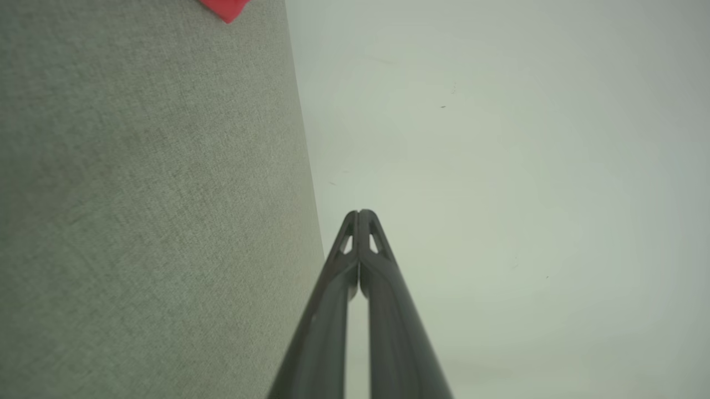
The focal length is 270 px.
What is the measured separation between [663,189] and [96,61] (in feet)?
2.72

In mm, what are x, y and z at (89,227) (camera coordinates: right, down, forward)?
(-128, 7, 123)

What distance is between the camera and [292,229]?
399 millimetres

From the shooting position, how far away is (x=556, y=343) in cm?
72.1

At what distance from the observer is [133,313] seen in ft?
0.47

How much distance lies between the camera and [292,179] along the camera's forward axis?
1.337 ft

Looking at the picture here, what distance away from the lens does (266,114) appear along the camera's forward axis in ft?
1.05

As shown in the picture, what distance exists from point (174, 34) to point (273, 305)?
0.887 feet

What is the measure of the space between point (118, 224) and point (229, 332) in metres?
0.14

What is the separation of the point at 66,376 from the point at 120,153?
0.354ft

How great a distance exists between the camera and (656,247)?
0.57 m

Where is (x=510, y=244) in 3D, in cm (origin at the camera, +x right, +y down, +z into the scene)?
(34.8, 7.4, 61.3)

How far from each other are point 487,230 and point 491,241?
1.20 inches

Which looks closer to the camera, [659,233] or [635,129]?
[635,129]

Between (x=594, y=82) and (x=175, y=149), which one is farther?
(x=594, y=82)

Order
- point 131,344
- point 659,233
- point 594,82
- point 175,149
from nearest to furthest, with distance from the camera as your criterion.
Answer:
point 131,344 → point 175,149 → point 594,82 → point 659,233

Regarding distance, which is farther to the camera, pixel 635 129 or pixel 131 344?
pixel 635 129

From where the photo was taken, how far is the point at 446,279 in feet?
2.22

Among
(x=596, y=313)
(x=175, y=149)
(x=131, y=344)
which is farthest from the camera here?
(x=596, y=313)

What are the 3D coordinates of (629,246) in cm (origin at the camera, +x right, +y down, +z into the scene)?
(60.2, 7.6, 57.8)

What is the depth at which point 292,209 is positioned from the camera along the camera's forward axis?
0.41 m

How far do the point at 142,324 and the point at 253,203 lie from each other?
147 millimetres

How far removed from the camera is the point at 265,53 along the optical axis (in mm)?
327
